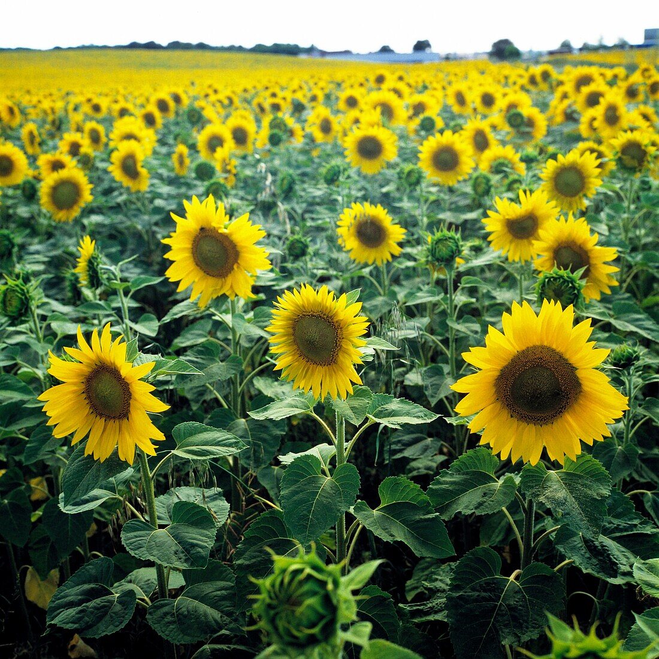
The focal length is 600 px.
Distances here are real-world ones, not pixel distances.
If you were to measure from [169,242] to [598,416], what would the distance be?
171cm

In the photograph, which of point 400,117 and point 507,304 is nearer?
point 507,304

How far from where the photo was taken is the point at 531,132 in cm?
693

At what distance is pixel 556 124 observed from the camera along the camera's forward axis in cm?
786

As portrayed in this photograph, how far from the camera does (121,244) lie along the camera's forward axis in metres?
5.44

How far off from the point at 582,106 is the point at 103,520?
664cm

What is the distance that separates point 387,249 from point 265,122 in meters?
5.07

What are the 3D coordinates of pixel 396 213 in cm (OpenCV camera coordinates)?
(63, -109, 562)

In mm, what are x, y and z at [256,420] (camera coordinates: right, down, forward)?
(-282, 352, 2314)

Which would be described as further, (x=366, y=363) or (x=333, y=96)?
(x=333, y=96)

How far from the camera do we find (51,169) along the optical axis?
5.20 meters

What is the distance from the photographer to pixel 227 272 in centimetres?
243

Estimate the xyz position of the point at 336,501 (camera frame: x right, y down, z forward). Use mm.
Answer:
(18, 443, 1540)

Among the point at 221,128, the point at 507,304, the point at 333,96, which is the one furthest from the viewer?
the point at 333,96

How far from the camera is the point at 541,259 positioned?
2.54 meters

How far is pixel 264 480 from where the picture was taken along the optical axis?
2.26 m

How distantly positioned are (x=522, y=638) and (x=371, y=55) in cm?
4398

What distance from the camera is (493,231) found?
9.75ft

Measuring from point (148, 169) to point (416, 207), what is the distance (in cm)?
310

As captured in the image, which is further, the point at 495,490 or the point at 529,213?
the point at 529,213

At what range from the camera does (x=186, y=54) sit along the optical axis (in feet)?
104

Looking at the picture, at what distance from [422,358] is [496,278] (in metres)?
1.08

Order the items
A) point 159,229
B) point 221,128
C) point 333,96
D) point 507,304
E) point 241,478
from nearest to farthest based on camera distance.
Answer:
point 241,478 < point 507,304 < point 159,229 < point 221,128 < point 333,96
